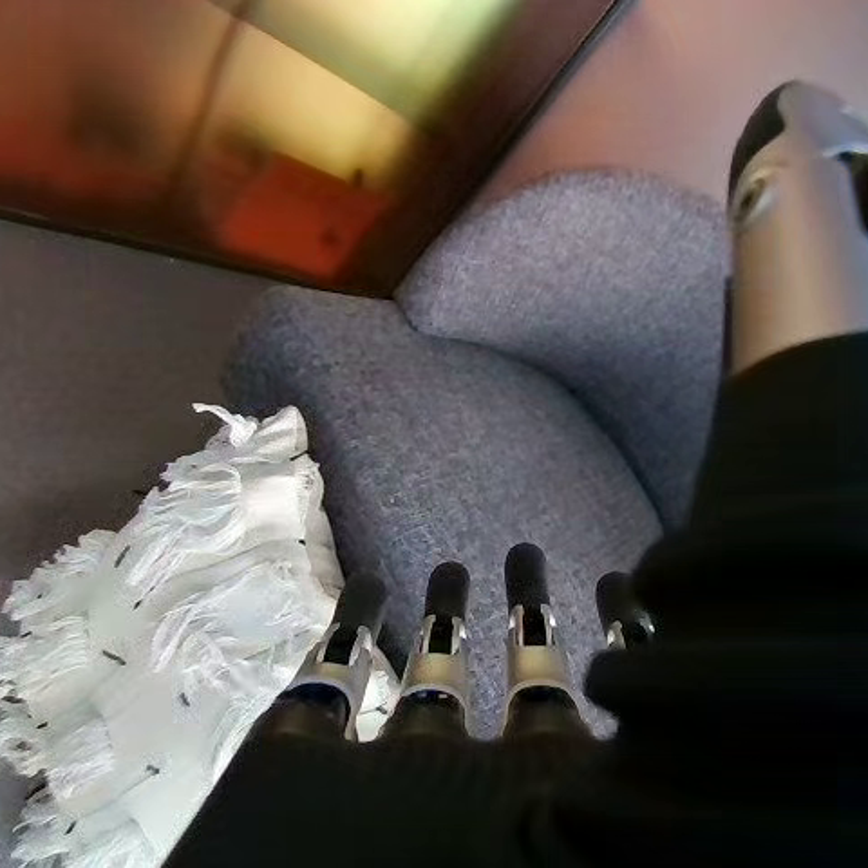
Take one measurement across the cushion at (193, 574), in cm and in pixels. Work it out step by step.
Physical span ≈ 44.7 cm
Edge pixels: (18, 820), (303, 420)
Span in pixels = sqrt((303 - 18)^2 + (820 - 420)^2) = 491 px
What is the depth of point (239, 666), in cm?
39.5
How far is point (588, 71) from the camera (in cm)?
113.8
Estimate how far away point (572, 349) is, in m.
0.90
